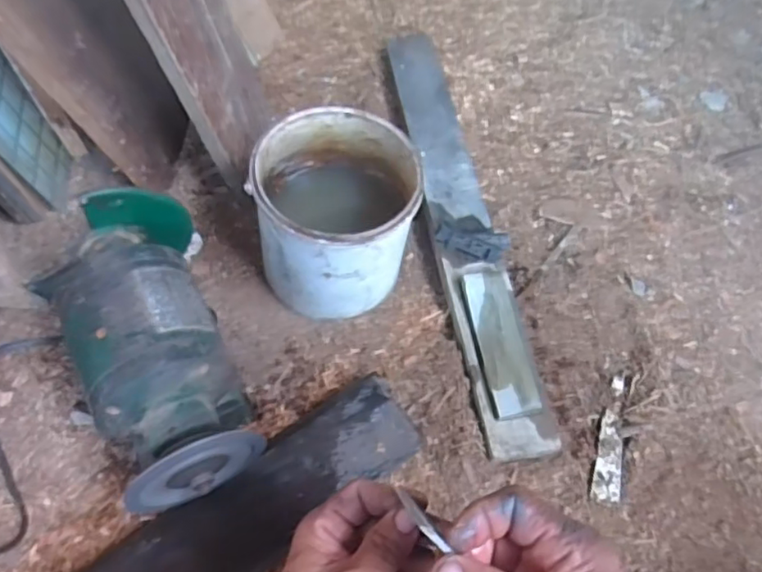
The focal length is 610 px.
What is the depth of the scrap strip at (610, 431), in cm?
68.8
